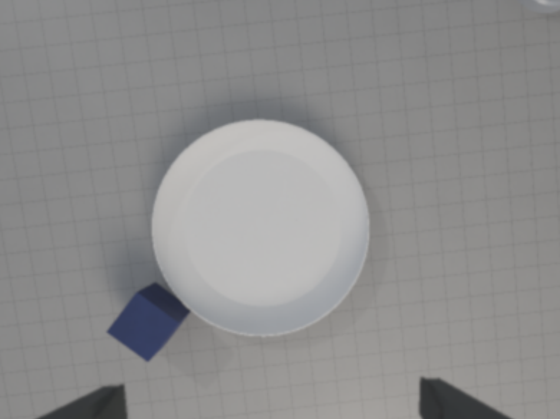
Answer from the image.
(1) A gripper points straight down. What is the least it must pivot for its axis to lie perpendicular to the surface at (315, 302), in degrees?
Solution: 30 deg
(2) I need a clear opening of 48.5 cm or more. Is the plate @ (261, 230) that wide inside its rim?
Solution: Nope
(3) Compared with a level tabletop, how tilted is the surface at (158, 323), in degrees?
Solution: 0 deg
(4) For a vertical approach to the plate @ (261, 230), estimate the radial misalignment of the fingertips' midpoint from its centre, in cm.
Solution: 5.0 cm
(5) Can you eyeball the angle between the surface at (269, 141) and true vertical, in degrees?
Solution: 63 deg
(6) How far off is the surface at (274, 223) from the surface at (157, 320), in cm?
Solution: 17.3 cm
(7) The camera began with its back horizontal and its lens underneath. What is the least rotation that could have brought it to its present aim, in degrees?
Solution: 3 deg
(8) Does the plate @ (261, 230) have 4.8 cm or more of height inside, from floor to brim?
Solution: Nope
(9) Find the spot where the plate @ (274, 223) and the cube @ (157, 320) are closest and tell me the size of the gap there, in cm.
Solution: 0.8 cm
